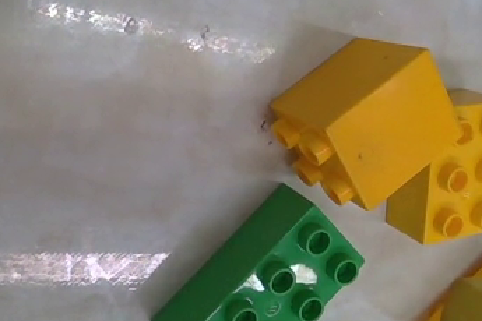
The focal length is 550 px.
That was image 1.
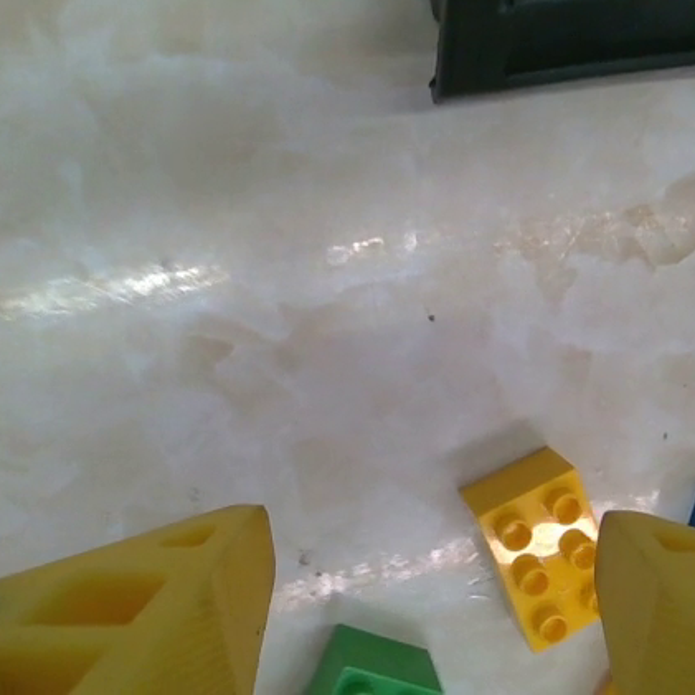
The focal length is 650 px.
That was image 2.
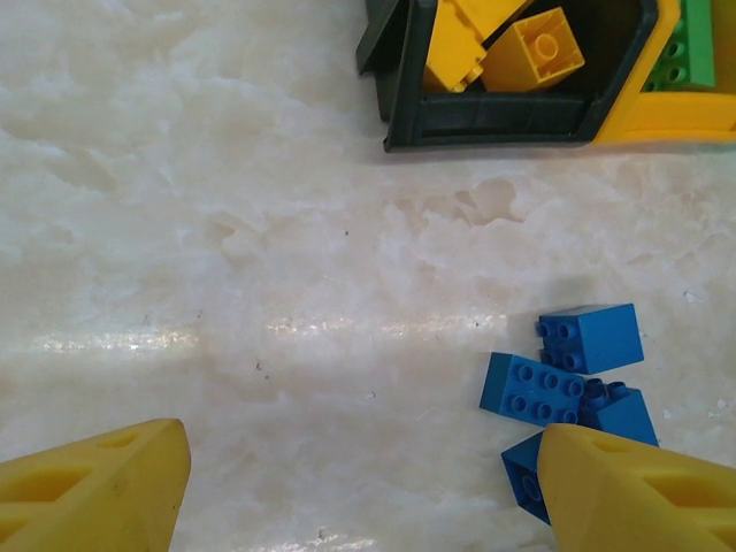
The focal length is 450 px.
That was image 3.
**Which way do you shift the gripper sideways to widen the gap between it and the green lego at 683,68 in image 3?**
left

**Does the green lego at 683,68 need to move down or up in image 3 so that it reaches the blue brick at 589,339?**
down

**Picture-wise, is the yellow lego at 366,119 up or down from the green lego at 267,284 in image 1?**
up

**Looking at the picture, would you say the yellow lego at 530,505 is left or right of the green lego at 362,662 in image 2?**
right

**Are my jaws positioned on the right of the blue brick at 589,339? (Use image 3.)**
no

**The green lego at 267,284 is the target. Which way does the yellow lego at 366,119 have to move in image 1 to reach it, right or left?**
left

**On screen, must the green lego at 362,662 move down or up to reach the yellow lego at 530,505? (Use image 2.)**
up

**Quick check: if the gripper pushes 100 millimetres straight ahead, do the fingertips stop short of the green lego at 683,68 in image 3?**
yes

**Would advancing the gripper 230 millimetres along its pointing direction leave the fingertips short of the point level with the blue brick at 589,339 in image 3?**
no

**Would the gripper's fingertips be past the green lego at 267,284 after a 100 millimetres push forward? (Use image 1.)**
yes

